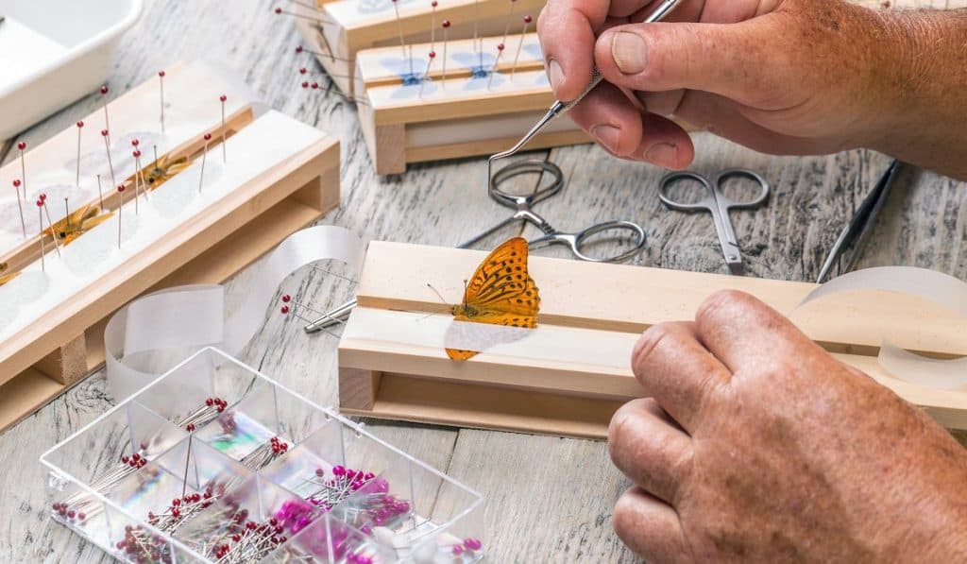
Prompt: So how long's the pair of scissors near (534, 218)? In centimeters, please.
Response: 14.6 cm

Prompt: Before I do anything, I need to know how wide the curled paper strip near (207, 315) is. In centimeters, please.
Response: 3.0 cm

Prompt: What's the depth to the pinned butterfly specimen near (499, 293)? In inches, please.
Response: 28.4 in

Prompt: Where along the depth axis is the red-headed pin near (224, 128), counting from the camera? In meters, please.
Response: 0.821 m

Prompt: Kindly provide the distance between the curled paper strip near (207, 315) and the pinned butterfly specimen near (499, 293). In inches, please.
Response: 4.5 in

